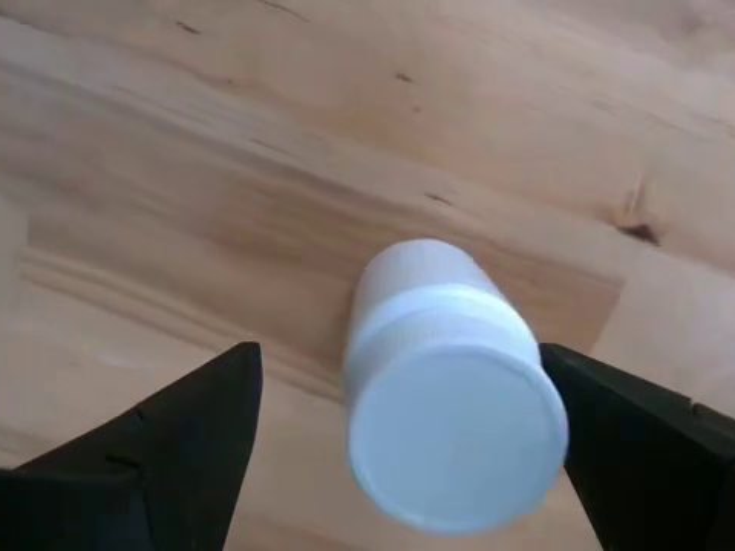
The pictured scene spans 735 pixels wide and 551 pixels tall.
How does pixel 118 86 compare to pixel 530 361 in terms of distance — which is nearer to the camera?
pixel 530 361

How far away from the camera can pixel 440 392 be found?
0.07 m

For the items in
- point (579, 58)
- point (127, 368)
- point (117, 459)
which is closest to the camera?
point (117, 459)

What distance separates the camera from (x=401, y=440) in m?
0.07

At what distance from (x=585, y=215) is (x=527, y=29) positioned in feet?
0.16

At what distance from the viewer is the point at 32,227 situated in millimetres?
136

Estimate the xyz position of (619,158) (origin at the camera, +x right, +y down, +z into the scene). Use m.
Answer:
(0.065, -0.030, 0.128)

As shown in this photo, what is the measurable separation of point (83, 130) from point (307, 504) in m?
0.13

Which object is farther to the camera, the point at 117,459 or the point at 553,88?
the point at 553,88

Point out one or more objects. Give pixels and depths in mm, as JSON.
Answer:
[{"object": "upright white pill bottle", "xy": [447, 406], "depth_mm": 71}]

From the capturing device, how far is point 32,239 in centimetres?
13.6

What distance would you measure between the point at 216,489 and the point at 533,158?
106mm

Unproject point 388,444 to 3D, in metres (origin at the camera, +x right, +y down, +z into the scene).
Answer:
(0.003, 0.025, 0.072)

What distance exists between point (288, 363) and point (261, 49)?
8.5cm

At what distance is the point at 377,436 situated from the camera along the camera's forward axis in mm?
72

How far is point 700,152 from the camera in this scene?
127 millimetres

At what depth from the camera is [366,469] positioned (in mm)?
73

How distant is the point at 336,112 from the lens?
0.416ft
